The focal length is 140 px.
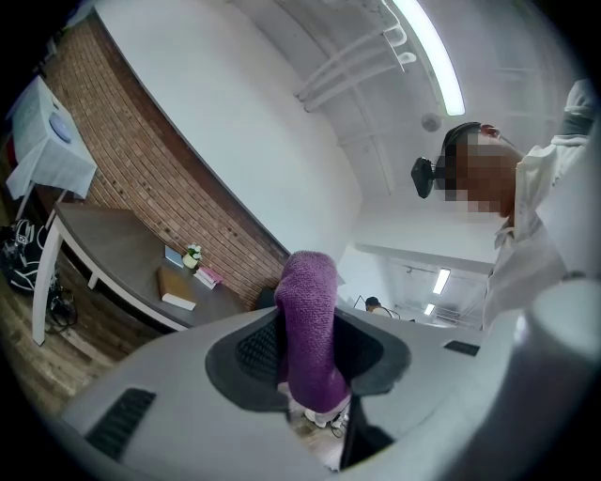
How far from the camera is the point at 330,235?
6.257 ft

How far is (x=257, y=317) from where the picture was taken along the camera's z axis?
84 mm

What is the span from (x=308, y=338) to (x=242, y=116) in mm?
1564

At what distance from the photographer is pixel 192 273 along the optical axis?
0.864 m

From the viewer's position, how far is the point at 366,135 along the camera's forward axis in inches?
60.92

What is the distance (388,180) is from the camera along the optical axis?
6.301 feet

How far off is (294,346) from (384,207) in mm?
2383

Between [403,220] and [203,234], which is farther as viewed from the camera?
[403,220]

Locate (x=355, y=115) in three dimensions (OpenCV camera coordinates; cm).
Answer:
(67.4, -158.8, 143.9)

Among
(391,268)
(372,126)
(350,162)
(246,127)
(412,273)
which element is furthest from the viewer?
(391,268)

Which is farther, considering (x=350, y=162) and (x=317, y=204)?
(x=350, y=162)

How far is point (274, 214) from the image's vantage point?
4.407ft

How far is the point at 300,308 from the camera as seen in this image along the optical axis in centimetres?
8.6

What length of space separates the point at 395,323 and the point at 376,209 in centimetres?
237.3

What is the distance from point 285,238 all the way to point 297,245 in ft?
0.607

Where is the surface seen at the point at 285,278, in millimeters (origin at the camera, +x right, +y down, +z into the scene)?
(-12, 29, 99)

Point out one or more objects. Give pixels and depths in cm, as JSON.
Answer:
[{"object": "cloth", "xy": [310, 324], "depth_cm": 8.3}]

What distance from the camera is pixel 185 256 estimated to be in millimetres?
898
